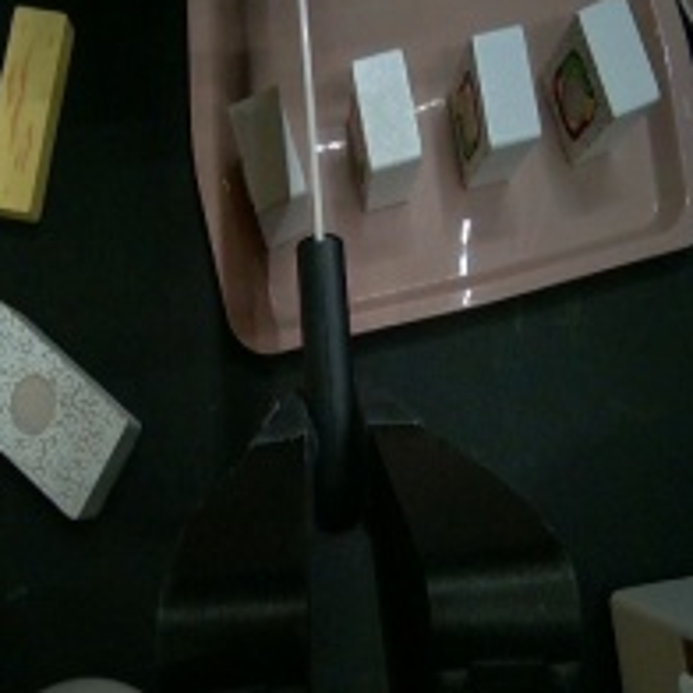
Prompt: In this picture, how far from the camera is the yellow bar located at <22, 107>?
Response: It's about 246 millimetres away.

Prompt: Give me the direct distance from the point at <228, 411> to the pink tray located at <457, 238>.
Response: About 116 millimetres apart.

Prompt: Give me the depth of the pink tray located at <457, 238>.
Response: The depth is 250 millimetres.

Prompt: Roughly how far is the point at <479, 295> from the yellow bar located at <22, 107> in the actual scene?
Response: Best guess: 215 millimetres.

